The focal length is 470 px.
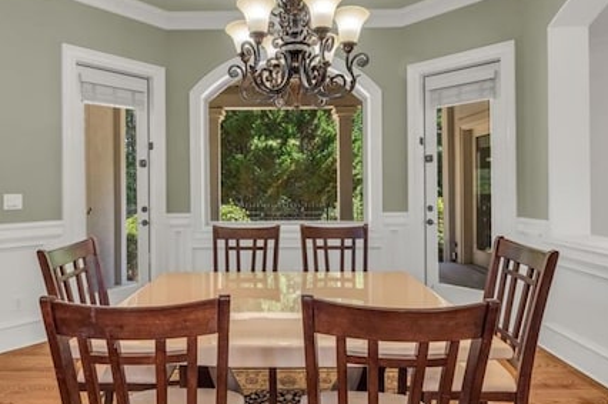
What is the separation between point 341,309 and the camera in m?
1.09

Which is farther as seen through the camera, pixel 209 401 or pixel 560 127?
pixel 560 127

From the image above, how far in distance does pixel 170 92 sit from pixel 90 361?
11.5ft

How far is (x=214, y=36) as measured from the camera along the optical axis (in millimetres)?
4251

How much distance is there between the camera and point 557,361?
130 inches

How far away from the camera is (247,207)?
6511mm

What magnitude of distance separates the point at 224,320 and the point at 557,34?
3271 millimetres

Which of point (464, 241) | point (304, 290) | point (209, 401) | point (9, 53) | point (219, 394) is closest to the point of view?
point (219, 394)

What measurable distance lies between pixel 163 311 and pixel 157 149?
3379 mm

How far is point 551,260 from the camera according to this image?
1.71 metres

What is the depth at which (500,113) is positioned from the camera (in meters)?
3.82

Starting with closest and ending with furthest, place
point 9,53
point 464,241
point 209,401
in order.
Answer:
1. point 209,401
2. point 9,53
3. point 464,241

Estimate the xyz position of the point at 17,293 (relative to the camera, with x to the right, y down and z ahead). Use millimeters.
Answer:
(-2099, 668, 3339)

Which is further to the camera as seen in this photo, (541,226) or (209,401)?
(541,226)

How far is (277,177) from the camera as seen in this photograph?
6.82 metres

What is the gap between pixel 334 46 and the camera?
2364 millimetres

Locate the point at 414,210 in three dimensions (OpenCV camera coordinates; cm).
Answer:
(97, 7, 427)

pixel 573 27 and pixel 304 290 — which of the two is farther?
pixel 573 27

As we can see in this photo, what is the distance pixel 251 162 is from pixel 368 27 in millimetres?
2996

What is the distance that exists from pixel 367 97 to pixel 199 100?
5.12ft

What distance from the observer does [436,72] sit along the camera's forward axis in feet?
13.5

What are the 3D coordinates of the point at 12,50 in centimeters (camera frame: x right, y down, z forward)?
(-214, -111, 326)

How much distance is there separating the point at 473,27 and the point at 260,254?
2660 millimetres
